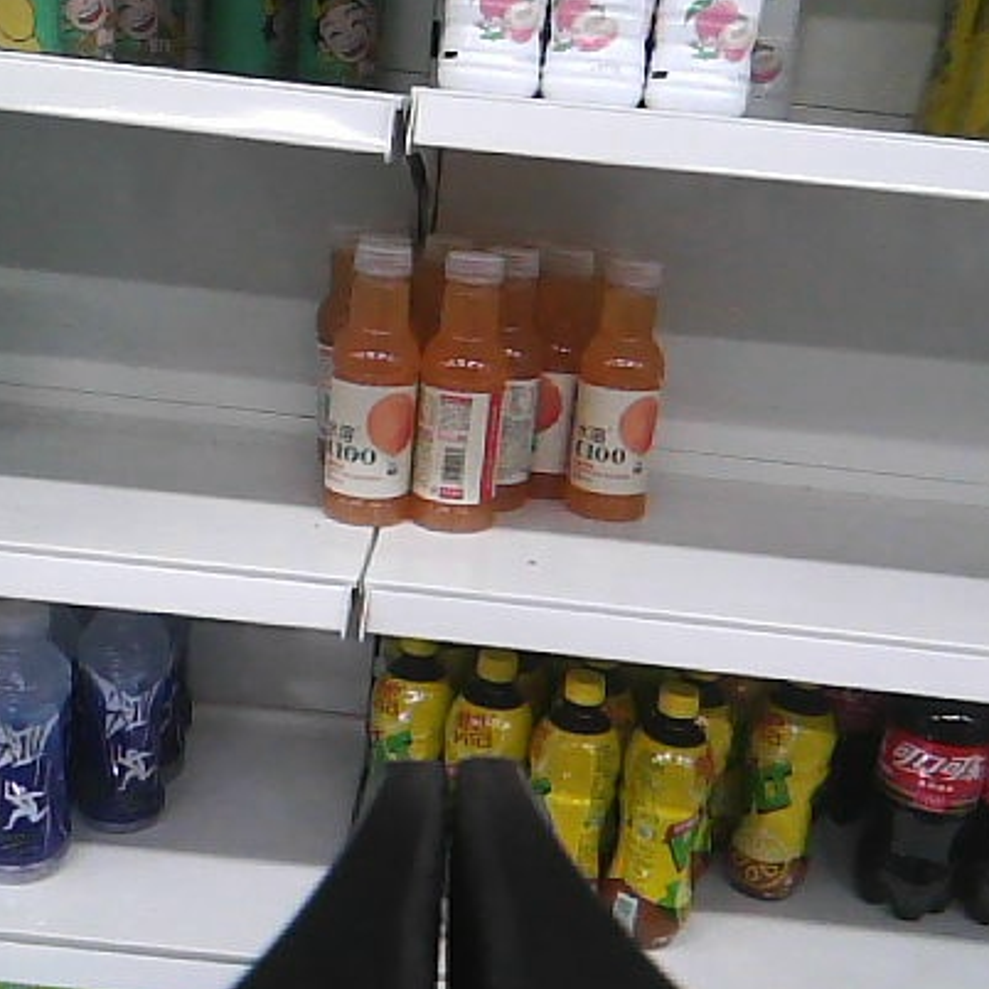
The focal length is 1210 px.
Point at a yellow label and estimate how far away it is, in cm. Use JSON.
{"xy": [407, 707], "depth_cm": 94.0}
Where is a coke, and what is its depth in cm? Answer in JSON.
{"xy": [936, 744], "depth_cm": 95.1}
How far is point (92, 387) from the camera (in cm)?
110.1
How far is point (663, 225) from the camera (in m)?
1.044
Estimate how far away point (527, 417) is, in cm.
93.1
